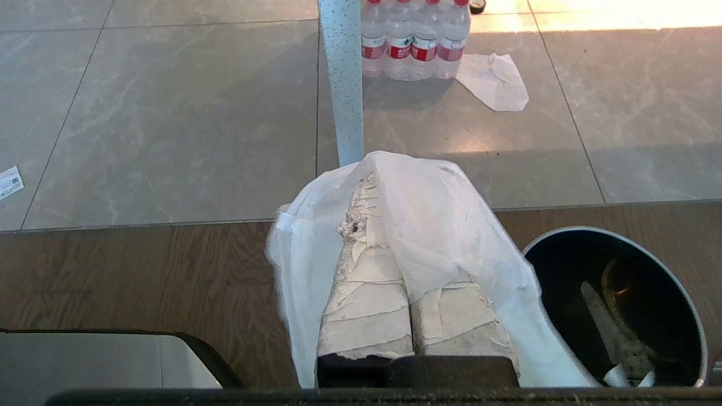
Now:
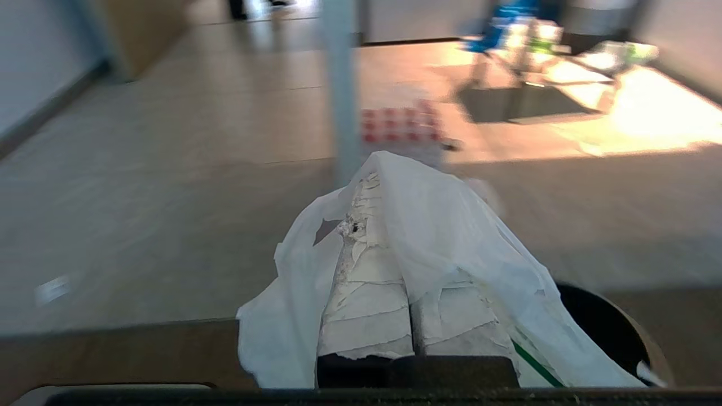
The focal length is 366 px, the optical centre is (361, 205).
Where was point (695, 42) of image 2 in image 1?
out of view
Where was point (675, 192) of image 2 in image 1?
out of view
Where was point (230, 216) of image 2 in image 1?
[204, 96]
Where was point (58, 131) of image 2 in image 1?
out of view
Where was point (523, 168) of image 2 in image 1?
[560, 42]
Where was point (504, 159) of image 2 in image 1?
[541, 30]
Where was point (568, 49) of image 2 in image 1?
out of view
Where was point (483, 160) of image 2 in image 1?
[515, 31]
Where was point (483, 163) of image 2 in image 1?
[514, 34]
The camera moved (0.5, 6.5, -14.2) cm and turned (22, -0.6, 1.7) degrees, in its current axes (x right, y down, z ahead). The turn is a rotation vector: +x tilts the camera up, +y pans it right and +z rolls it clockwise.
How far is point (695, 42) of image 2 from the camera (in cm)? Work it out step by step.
Same point in image 1: out of view, so can't triangulate
Estimated depth ≈ 164.1 cm
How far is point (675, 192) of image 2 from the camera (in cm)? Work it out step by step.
Same point in image 1: out of view, so can't triangulate
Estimated depth ≈ 112.6 cm
